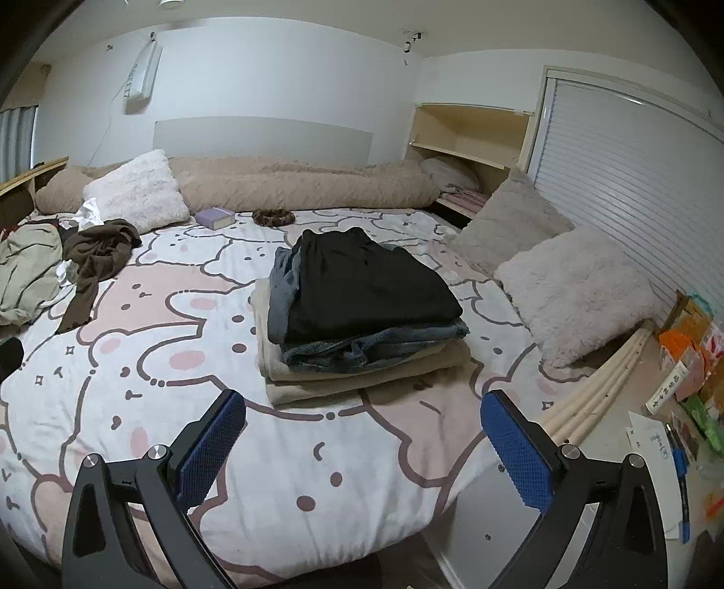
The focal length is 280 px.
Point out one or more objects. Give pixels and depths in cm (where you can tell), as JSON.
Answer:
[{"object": "brown scrunchie", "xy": [272, 216], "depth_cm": 94.4}, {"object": "purple book", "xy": [217, 216], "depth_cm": 83.8}, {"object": "brown garment", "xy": [97, 258]}]

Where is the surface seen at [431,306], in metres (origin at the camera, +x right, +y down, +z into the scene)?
(0.095, -0.008, 0.393)

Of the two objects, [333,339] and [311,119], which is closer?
[333,339]

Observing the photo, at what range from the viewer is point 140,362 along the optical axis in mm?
334

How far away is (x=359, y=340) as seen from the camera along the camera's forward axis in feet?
1.135

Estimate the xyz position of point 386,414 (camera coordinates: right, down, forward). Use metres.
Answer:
(0.028, 0.138, 0.355)

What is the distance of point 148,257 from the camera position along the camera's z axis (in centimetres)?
59.6

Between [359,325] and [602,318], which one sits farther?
[602,318]

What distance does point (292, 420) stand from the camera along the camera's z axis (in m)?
0.328

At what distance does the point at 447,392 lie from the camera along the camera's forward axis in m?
0.398

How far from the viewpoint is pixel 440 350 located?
0.407 m

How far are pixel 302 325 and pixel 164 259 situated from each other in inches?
22.15

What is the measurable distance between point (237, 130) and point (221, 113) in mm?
133

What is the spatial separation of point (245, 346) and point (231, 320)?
3.16 inches

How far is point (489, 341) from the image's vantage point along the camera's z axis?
53.6 cm

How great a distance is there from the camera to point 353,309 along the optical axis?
35.9cm

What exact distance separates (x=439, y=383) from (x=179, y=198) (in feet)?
3.336
